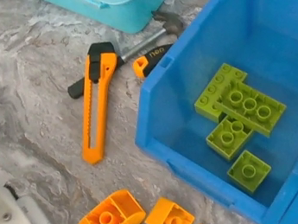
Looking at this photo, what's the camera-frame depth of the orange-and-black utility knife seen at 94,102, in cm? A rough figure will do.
42
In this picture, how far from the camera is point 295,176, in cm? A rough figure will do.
23
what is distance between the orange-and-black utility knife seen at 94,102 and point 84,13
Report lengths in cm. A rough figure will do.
15
